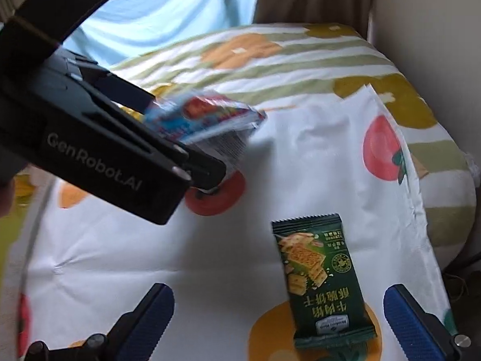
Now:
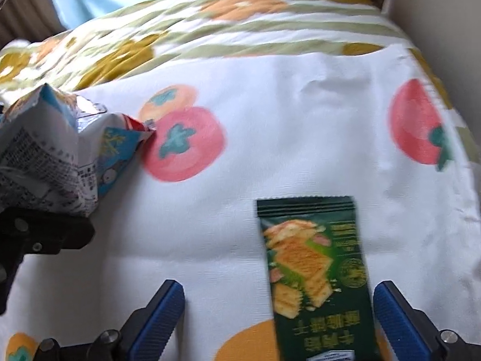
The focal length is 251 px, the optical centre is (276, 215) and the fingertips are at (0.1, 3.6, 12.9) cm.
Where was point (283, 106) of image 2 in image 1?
[284, 153]
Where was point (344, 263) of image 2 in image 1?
[334, 257]
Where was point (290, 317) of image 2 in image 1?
[300, 294]
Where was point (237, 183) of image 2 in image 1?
[258, 212]
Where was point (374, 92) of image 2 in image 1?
[351, 131]
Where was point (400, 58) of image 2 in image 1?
[370, 98]
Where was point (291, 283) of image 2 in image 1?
[299, 273]
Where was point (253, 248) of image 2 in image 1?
[272, 253]
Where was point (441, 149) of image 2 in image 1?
[401, 167]
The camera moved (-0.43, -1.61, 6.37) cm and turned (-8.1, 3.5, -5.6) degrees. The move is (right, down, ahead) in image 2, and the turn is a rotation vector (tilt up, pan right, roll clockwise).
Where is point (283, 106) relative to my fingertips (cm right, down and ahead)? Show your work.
Same point in image 1: (284, 153)
Lens distortion: small
Without the rotation = (284, 153) rotated by (8.1, -3.5, 5.6) degrees = (277, 114)
Disparity in y = 114 - 106 = 8 px, too small to triangulate
Estimated depth ≈ 17.5 cm
Right of the camera ≈ 0.5 cm
Down from the camera ≈ -8.1 cm
Offset = (right, down, depth) - fingertips = (0.5, -8.1, 17.5) - (0.1, 3.6, 12.9) = (0.4, -11.7, 4.6) cm
Between the fingers? no
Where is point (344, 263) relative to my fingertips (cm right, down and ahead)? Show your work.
Same point in image 1: (334, 257)
Lens distortion: small
Without the rotation = (334, 257) rotated by (8.1, -3.5, 5.6) degrees = (315, 225)
Disparity in y = 225 - 263 = -38 px
Pixels from centre = 225 - 215 = 10 px
Depth = (focal length × move down - pixels from centre × move ahead) / disparity = (251 × (-1.61) - 10 × 6.37) / (-38) = (-404.11 - 63.7) / (-38) = -467.81 / (-38) = 12.3 cm
Right of the camera ≈ 3.5 cm
Down from the camera ≈ 2.4 cm
Offset = (right, down, depth) - fingertips = (3.5, 2.4, 12.3) - (0.1, 3.6, 12.9) = (3.4, -1.2, -0.6) cm
Between the fingers? maybe
